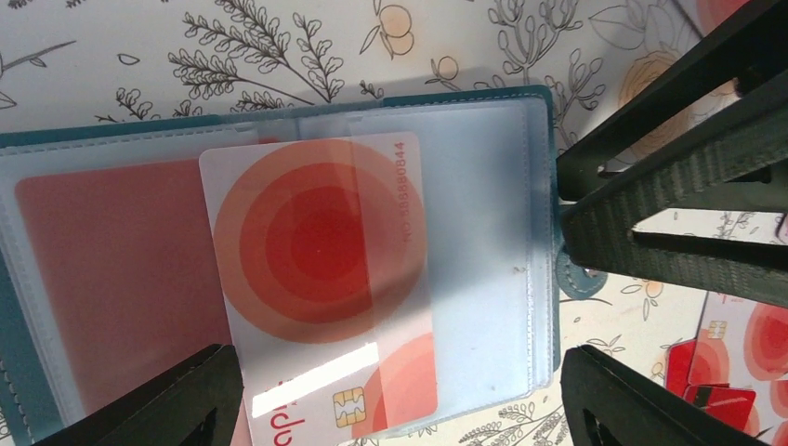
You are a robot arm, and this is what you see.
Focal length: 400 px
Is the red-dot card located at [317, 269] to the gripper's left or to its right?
Left.
